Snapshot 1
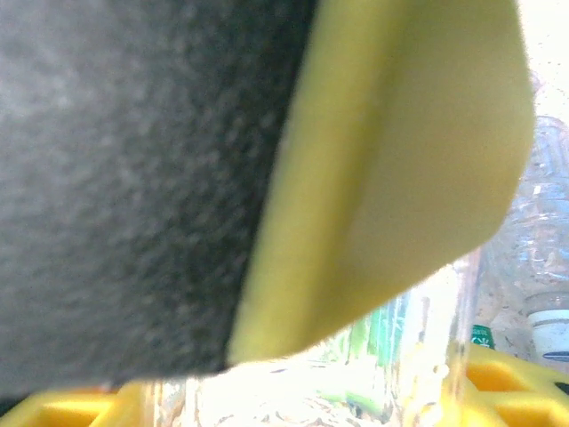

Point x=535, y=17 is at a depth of 38.2 cm.
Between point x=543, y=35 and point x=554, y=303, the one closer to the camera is point x=554, y=303.
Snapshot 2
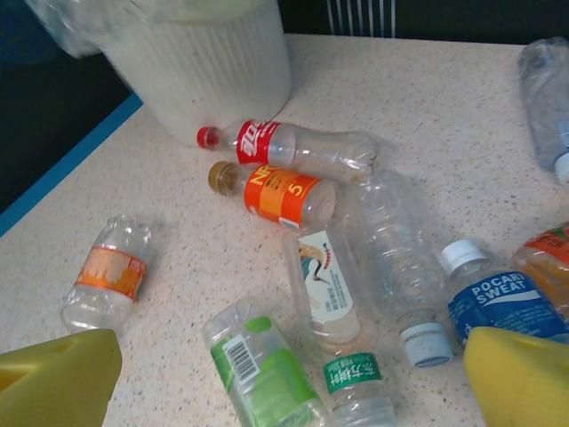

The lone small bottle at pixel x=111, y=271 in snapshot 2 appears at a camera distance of 34.4 cm.
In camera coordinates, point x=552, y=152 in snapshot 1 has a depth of 27.7 cm.
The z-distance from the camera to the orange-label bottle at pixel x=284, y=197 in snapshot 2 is 33.1 cm.
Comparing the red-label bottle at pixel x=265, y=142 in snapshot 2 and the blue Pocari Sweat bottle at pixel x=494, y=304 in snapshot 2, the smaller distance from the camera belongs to the blue Pocari Sweat bottle.
